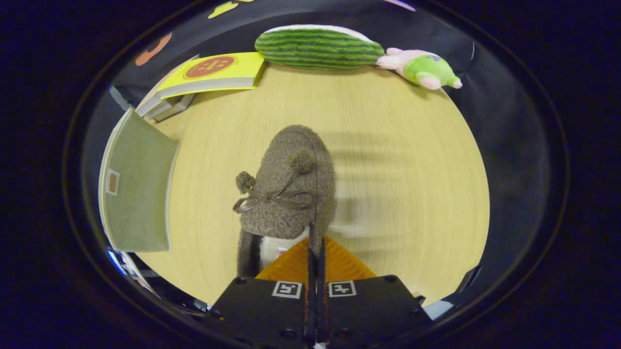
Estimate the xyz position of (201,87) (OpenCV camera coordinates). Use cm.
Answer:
(-26.0, -24.7, 22.7)

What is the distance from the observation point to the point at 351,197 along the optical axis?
0.20 meters

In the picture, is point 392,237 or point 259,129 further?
point 259,129

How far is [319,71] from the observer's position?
29.5 centimetres

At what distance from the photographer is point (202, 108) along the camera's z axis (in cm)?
28.2

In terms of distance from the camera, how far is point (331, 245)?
5.13 inches

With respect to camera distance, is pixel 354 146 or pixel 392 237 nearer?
pixel 392 237

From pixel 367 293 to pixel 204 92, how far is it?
553mm

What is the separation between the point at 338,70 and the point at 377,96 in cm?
12.6

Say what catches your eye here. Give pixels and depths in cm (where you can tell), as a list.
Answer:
- watermelon plush (318, 47)
- fuzzy brown shoe (288, 189): 13.3 cm

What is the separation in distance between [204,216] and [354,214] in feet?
0.76

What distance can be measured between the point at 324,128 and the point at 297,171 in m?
0.14

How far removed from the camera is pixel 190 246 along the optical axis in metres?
0.19

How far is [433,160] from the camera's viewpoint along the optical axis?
21.6 centimetres

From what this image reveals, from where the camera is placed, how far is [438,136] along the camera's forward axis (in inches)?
9.10

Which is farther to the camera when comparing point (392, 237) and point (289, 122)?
point (289, 122)

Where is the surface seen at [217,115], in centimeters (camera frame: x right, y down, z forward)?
(-20.9, -16.1, 26.7)

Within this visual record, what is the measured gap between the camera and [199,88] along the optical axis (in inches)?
9.03
